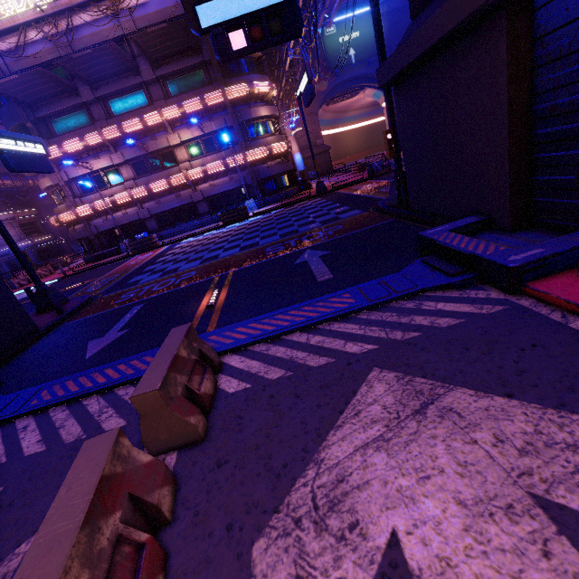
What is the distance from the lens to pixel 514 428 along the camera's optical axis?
234 centimetres

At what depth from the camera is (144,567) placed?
1.97 m

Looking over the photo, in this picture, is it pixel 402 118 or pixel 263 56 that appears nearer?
pixel 402 118

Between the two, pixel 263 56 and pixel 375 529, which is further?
pixel 263 56

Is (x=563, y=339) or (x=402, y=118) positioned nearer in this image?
(x=563, y=339)

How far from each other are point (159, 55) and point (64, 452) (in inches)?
1067

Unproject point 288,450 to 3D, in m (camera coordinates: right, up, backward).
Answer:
(-0.01, -1.55, -2.77)

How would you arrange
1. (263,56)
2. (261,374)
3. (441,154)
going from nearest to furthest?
1. (261,374)
2. (441,154)
3. (263,56)

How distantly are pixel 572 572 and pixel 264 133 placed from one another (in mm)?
28777

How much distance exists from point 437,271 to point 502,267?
3.51 feet

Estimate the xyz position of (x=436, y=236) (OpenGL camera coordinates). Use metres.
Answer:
(2.83, 1.02, -5.57)

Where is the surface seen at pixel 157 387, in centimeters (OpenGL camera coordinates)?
(-133, -99, -293)

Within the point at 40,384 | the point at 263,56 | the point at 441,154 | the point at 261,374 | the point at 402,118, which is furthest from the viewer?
the point at 263,56

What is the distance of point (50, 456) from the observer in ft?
12.3

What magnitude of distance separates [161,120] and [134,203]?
23.4ft

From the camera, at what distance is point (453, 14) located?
4719 mm

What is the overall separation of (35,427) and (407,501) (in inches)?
211

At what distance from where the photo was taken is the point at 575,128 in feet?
13.4

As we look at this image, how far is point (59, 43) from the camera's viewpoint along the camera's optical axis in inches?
834

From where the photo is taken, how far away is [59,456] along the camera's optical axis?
12.1 ft

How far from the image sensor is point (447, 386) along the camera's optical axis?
2.90 m

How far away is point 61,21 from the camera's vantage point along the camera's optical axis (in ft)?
67.7

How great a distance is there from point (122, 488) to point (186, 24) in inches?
1015
